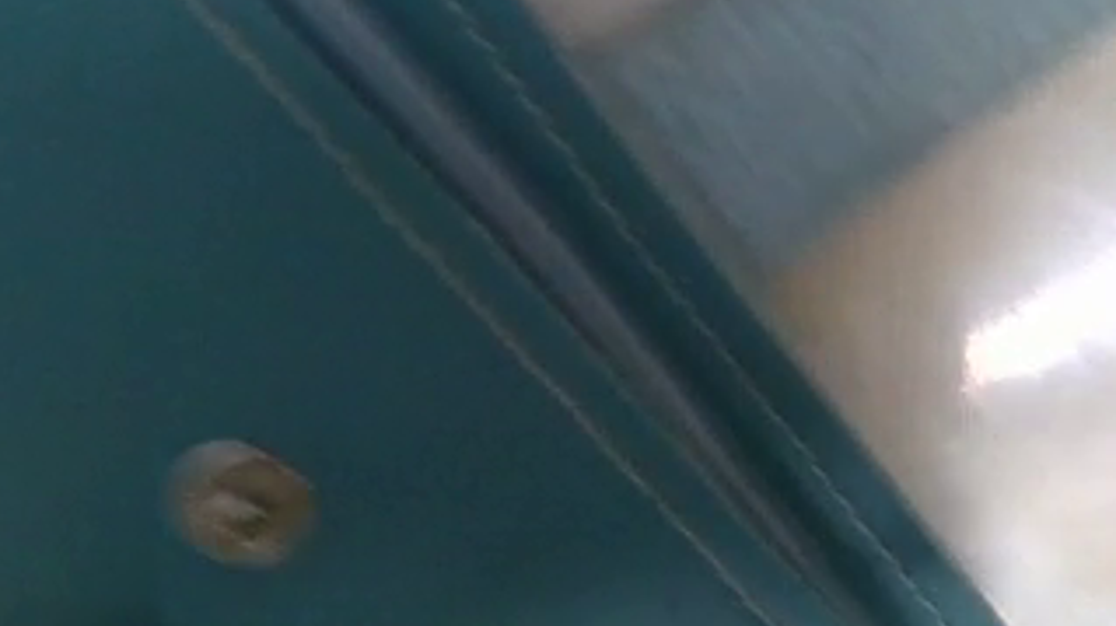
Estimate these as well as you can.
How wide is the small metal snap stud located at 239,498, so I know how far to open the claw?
10mm wide.
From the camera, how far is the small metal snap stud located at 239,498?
The camera is 96mm from the small metal snap stud located at 239,498.
